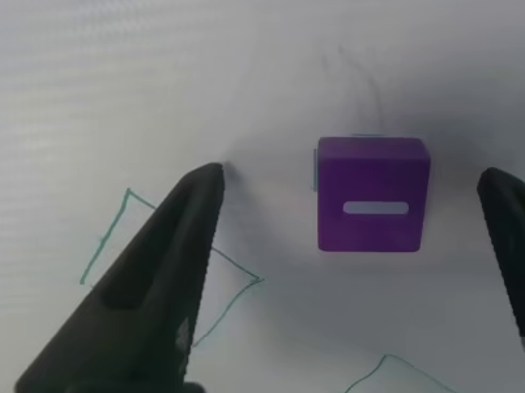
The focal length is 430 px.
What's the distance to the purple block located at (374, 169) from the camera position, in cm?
11.1 cm
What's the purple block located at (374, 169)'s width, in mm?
29 mm
